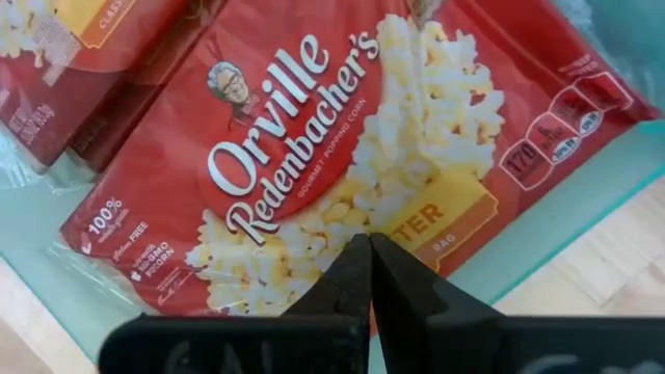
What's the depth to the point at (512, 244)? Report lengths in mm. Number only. 142
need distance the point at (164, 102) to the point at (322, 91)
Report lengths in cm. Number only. 5.2
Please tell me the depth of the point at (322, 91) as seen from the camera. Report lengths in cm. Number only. 9.8
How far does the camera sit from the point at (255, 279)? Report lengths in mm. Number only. 112
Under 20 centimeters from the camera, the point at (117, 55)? yes
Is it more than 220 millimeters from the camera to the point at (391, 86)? no
